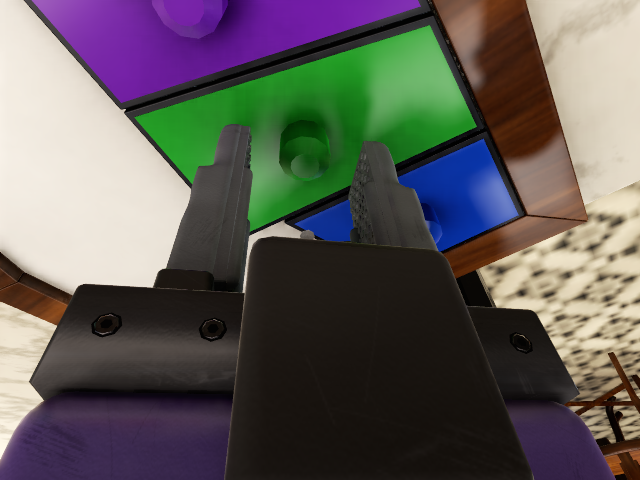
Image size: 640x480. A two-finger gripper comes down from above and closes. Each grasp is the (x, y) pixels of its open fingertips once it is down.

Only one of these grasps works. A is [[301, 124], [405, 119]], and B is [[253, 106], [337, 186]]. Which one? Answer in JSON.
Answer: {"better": "B", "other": "finger_hits_object"}

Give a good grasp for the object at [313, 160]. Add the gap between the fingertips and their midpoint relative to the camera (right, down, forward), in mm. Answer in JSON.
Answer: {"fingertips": [[253, 146], [353, 143]], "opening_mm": 44, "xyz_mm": [-7, -42, 165]}

